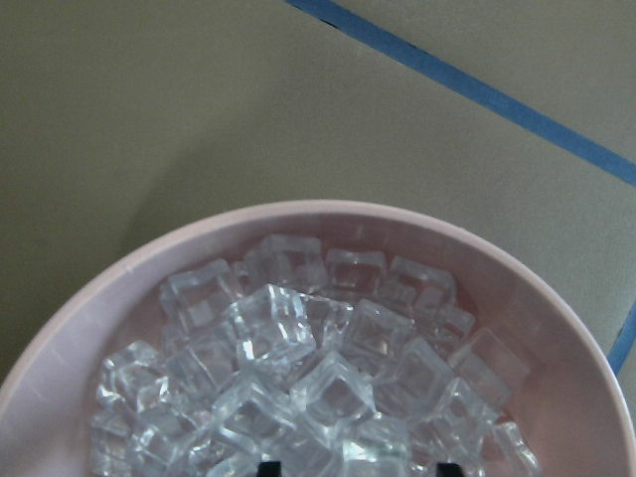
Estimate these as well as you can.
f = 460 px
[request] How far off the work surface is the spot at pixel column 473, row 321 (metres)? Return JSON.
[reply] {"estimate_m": 0.055}
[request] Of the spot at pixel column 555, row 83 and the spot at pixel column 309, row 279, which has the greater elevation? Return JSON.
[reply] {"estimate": "spot at pixel column 309, row 279"}
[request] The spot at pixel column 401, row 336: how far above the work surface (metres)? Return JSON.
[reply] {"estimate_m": 0.053}
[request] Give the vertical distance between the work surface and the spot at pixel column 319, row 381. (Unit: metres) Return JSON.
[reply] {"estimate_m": 0.060}
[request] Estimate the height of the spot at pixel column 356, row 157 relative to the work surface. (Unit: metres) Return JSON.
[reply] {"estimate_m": 0.000}
